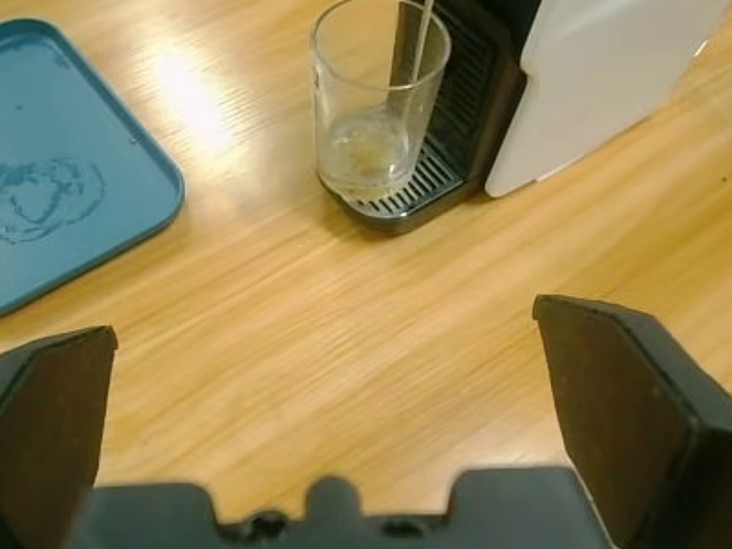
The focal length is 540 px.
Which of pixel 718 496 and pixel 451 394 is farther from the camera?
pixel 451 394

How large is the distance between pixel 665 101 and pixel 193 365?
0.420 meters

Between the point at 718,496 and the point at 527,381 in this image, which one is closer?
the point at 718,496

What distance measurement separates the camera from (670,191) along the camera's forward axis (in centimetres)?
42.6

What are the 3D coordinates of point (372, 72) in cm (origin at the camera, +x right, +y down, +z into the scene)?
(0.3, -12.0, 35.7)

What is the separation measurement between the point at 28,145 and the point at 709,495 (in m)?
0.439

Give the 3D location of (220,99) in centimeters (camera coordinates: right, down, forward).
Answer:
(-11.1, -13.1, 43.2)

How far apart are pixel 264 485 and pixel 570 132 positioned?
299 millimetres

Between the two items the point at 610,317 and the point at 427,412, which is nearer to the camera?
the point at 610,317

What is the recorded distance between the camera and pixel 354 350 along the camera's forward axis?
32.7 centimetres

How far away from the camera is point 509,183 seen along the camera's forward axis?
390mm

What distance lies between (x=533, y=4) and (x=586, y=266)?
0.556ft

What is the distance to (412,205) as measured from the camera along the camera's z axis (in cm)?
36.2

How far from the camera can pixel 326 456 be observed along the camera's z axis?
0.289 m

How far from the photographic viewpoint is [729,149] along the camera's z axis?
45.6 centimetres

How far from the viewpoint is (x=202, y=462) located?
10.98 inches

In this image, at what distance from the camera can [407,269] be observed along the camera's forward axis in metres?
0.364

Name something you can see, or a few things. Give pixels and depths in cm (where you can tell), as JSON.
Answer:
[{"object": "coffee", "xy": [366, 165], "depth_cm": 33.7}, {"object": "clear glass tumbler", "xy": [379, 99]}, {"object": "teal tray", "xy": [10, 160], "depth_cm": 37.7}]
